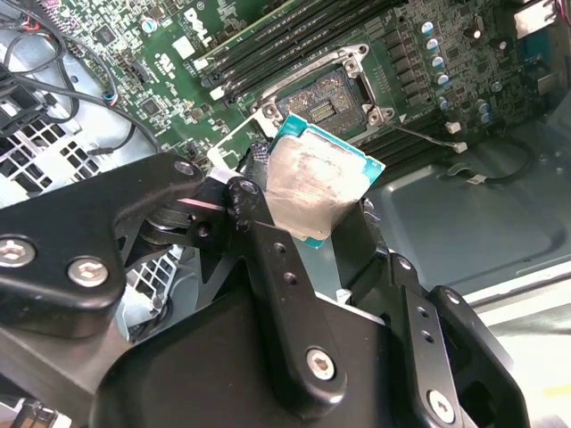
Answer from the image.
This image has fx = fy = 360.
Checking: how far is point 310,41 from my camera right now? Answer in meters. about 0.258 meters
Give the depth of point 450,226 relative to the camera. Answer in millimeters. about 261 millimeters
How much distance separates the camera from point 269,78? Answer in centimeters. about 27.3 centimeters
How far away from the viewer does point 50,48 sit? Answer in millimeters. about 270 millimeters
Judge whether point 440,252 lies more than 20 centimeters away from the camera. yep
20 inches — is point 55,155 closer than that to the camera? yep
